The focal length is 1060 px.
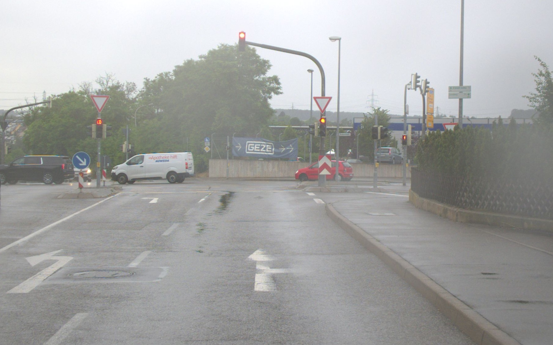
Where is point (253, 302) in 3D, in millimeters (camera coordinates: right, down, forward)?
(-227, 1289, 10530)

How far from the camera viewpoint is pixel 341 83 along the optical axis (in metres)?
41.7

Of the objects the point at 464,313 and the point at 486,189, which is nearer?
the point at 464,313

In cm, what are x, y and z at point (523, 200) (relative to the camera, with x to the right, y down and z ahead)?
(425, 48, 1827)

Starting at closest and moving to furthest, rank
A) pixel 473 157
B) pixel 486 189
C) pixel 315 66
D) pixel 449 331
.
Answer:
pixel 449 331 < pixel 486 189 < pixel 473 157 < pixel 315 66

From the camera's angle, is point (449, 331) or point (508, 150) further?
point (508, 150)

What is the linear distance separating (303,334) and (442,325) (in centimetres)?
133

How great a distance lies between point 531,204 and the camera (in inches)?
709

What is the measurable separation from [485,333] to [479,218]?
10.9 m

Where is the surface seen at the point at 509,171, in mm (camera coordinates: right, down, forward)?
(4142, -9, 18892)

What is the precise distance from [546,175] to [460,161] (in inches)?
148

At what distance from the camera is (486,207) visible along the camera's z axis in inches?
782

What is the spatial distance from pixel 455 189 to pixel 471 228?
2.59 m

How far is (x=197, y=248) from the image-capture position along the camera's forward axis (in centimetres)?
1627

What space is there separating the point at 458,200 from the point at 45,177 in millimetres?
18670

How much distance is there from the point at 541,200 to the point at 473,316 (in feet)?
30.0

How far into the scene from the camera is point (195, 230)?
64.6 feet

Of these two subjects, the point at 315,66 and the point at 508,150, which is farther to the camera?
the point at 315,66

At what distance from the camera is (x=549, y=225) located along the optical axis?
56.7ft

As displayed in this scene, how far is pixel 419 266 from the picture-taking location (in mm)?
12614

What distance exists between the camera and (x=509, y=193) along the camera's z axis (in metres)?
18.2

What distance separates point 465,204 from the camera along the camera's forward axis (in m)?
19.7

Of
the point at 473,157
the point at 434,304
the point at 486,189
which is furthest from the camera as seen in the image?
the point at 473,157
